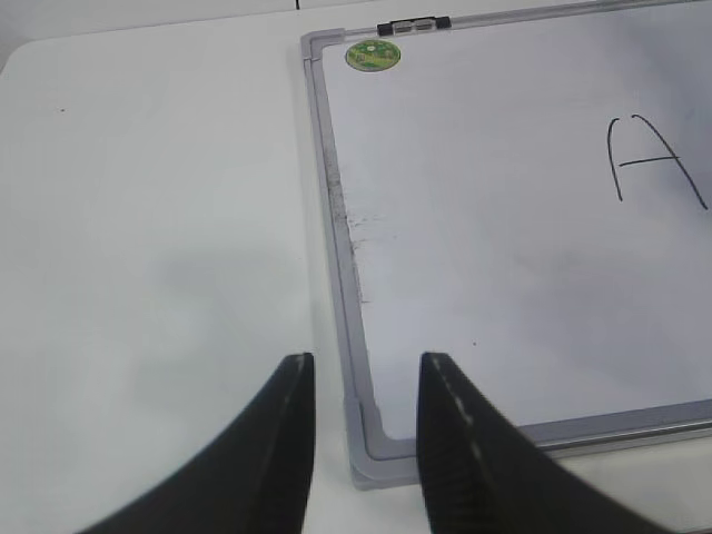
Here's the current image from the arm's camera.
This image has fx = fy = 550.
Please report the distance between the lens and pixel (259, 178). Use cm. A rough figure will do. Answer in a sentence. Pixel (259, 178) appears at a camera distance of 48 centimetres.
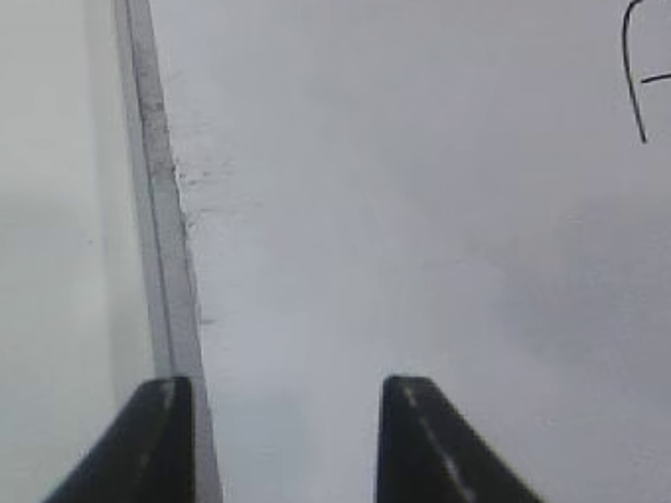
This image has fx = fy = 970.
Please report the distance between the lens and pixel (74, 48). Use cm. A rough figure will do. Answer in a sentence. Pixel (74, 48) appears at a camera distance of 48 centimetres.
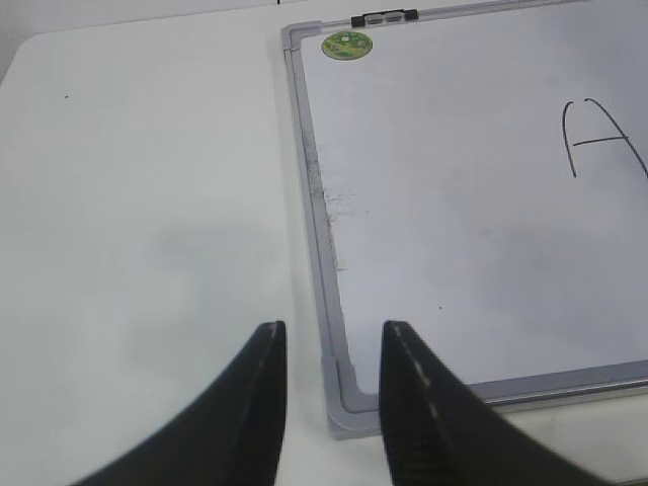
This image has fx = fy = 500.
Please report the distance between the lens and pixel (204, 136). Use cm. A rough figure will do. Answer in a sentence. Pixel (204, 136) appears at a camera distance of 50 centimetres.
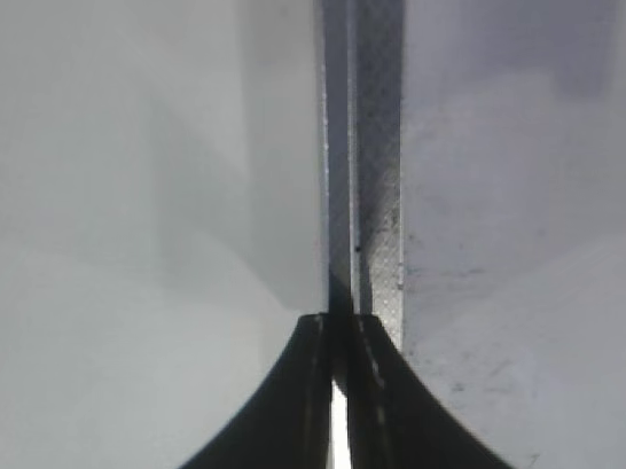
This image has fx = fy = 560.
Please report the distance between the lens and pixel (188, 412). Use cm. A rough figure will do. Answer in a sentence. Pixel (188, 412) appears at a camera distance of 17 centimetres.
